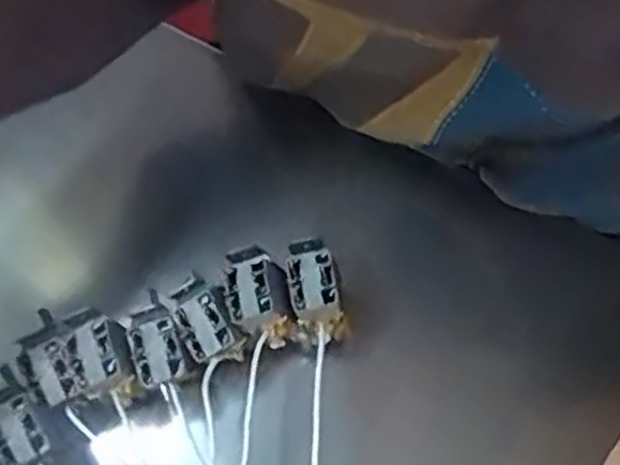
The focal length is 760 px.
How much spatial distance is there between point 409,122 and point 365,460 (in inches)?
7.97

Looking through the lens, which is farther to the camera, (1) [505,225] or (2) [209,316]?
(1) [505,225]

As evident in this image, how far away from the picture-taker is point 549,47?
0.959ft

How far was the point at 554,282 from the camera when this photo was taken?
0.481 m

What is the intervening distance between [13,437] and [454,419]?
255 mm

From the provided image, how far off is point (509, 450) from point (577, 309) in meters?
0.098

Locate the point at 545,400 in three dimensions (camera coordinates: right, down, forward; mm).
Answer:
(145, 103, 466)

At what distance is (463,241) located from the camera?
1.588 ft

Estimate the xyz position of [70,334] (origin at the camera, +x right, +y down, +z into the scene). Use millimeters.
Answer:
(-115, 49, 360)

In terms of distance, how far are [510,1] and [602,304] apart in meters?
0.261

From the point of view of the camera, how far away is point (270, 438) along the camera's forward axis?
40.8 cm

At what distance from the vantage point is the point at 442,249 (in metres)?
0.483

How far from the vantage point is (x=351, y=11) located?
12.30 inches

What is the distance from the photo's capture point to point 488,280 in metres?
0.482

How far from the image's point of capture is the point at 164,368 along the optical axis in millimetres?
364

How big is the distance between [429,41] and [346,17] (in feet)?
0.121

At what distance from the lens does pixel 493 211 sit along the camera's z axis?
1.590ft

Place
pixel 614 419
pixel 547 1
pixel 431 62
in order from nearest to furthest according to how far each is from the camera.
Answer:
pixel 547 1 < pixel 431 62 < pixel 614 419

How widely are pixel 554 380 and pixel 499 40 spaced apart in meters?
0.248

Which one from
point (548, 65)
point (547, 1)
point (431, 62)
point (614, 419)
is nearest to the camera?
point (547, 1)

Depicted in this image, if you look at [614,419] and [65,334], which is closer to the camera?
[65,334]

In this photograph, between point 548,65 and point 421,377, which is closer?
point 548,65

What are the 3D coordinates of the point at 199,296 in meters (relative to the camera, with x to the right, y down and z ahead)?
(-0.055, 0.032, 0.373)
